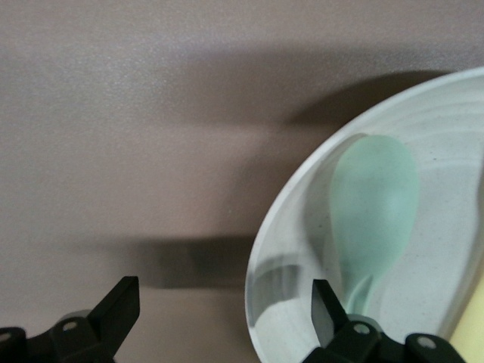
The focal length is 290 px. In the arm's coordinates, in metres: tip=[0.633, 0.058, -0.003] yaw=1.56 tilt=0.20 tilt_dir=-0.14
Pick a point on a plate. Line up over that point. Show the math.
Plate: pixel (435, 117)
Spot straight below the gripper: (225, 295)
Error right in the picture ≈ 0.096 m
Error up in the picture ≈ 0.097 m
Picture right, in the arm's axes = (cos(yaw), sin(yaw)) = (cos(1.56), sin(1.56)) = (0.011, 1.000)
Picture up, in the arm's axes = (-sin(yaw), cos(yaw)) = (-1.000, 0.011)
Move = error right × picture right + error up × picture up = 0.096 × (0.011, 1.000) + 0.097 × (-1.000, 0.011) = (-0.096, 0.097) m
Target = tip + move = (0.633, 0.058) + (-0.096, 0.097) = (0.537, 0.155) m
Distance to move = √((-0.096)² + 0.097²) = 0.136 m
Already lined up (within 0.02 m)? 0.136 ≥ 0.02, so no
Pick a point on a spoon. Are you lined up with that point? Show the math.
Spoon: pixel (373, 189)
Spot straight below the gripper: (225, 295)
Error right in the picture ≈ 0.071 m
Error up in the picture ≈ 0.065 m
Picture right, in the arm's axes = (cos(yaw), sin(yaw)) = (cos(1.56), sin(1.56)) = (0.011, 1.000)
Picture up, in the arm's axes = (-sin(yaw), cos(yaw)) = (-1.000, 0.011)
Move = error right × picture right + error up × picture up = 0.071 × (0.011, 1.000) + 0.065 × (-1.000, 0.011) = (-0.064, 0.072) m
Target = tip + move = (0.633, 0.058) + (-0.064, 0.072) = (0.569, 0.130) m
Distance to move = √((-0.064)² + 0.072²) = 0.096 m
Lined up (within 0.02 m)? 0.096 ≥ 0.02, so no
